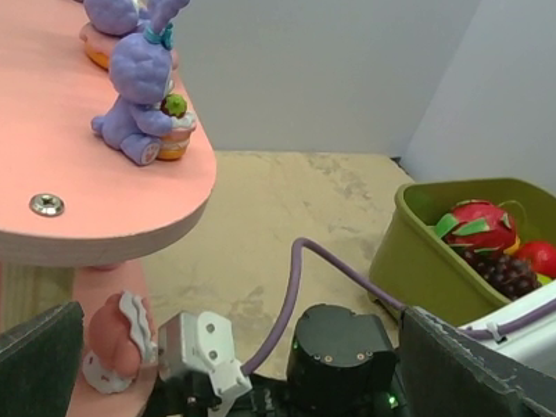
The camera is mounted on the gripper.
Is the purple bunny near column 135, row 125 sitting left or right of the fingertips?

left

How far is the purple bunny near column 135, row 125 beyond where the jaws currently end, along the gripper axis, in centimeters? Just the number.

12.7

